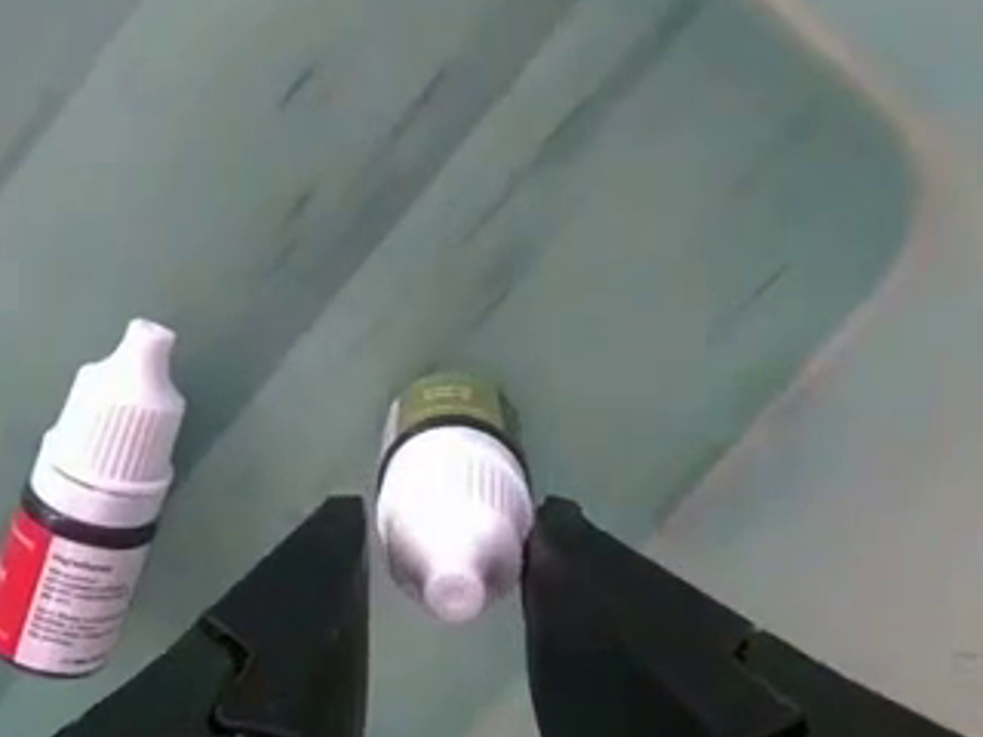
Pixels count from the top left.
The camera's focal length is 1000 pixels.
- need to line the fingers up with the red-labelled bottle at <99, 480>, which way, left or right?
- left
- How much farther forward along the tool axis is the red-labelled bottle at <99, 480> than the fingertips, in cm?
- about 1.6 cm
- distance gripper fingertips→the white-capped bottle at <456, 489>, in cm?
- about 1.0 cm
